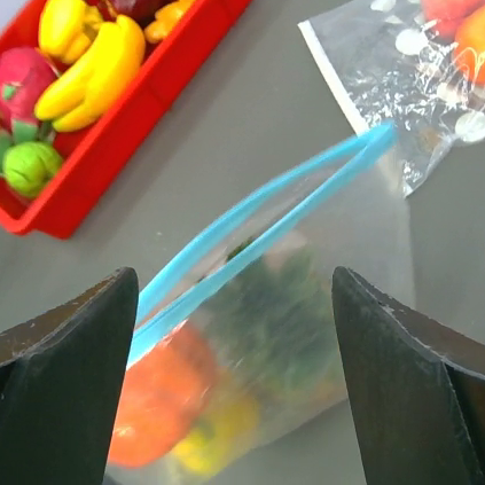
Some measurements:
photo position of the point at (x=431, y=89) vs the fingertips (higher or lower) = higher
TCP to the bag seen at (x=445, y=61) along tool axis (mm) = 318
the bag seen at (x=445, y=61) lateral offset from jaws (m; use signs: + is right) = +0.20
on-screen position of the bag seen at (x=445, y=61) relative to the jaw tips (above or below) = above
